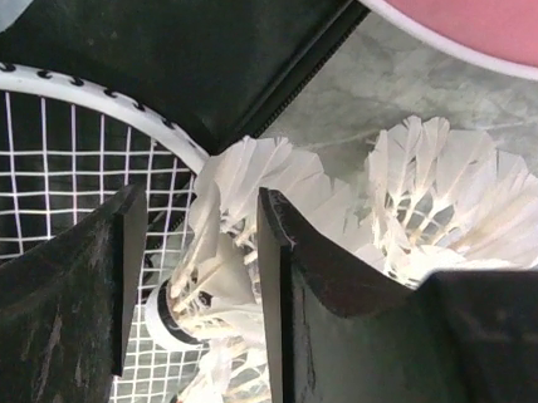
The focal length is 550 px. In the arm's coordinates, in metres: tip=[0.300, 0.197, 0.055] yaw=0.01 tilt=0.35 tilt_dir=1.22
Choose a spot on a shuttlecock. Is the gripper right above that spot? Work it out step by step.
Shuttlecock: at (458, 217)
Going straight down, the gripper lands at: (193, 141)
Gap right in the image ~ 0.091 m
Gap up in the image ~ -0.032 m
Image right, in the arm's axes = (cos(yaw), sin(yaw)) = (cos(0.01), sin(0.01)) = (1.000, 0.010)
Image up, in the arm's axes = (-sin(yaw), cos(yaw)) = (-0.010, 1.000)
Move = gap right * image right + gap up * image up = 0.091 * (1.000, 0.010) + (-0.032) * (-0.010, 1.000) = (0.091, -0.031) m
Target = tip + move = (0.300, 0.197) + (0.091, -0.031) = (0.391, 0.166) m
Length of the move = sqrt(0.091**2 + (-0.031)**2) = 0.096 m
Lined up (within 0.02 m)? 0.096 >= 0.02, so no
